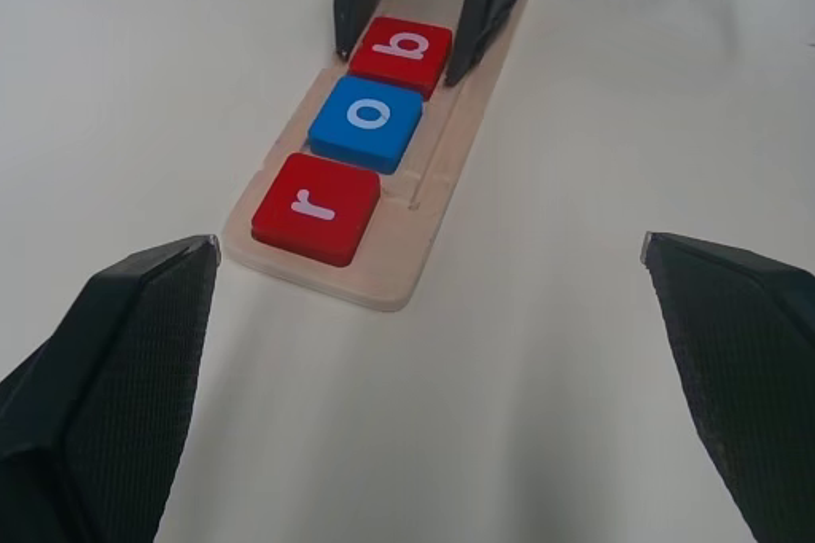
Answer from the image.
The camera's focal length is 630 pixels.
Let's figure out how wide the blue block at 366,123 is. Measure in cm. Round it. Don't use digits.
Three centimetres

